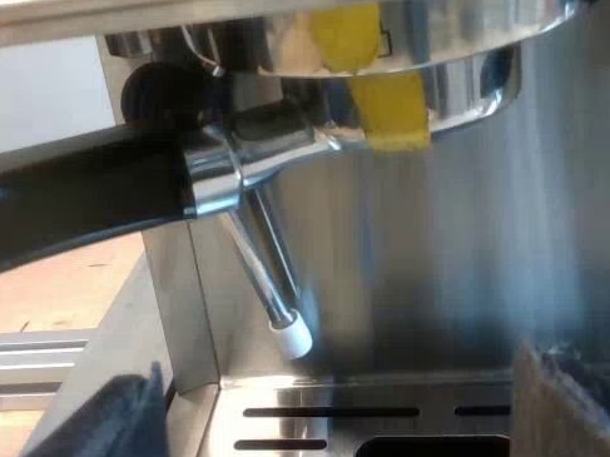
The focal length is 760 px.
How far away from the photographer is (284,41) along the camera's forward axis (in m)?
0.14

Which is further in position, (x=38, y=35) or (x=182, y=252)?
(x=182, y=252)

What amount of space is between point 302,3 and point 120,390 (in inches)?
2.51

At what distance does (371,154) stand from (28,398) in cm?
24.5

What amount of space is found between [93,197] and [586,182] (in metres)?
0.16

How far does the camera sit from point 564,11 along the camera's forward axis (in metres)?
0.15

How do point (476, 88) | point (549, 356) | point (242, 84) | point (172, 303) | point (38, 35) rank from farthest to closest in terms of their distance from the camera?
point (172, 303) > point (242, 84) > point (476, 88) > point (38, 35) > point (549, 356)

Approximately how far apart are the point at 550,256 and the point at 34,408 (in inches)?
10.79

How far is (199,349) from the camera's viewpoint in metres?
0.30

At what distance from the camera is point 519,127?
250 millimetres

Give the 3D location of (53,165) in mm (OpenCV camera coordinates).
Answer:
(-58, -14, 180)

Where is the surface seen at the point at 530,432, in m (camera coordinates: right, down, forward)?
(0.032, 0.029, 0.107)

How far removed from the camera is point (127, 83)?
0.24 m

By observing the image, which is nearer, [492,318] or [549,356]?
[549,356]

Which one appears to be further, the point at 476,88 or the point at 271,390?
the point at 271,390

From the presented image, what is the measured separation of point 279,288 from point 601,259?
0.371 ft

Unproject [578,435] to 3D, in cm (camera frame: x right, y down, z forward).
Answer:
(3.3, 2.5, 9.1)

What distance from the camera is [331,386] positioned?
29.5 centimetres

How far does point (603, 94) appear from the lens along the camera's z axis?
0.796ft

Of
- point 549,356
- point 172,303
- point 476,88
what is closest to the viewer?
point 549,356

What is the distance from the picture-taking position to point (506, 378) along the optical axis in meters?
0.28

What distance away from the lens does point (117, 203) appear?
0.612 feet

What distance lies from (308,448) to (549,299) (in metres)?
0.10
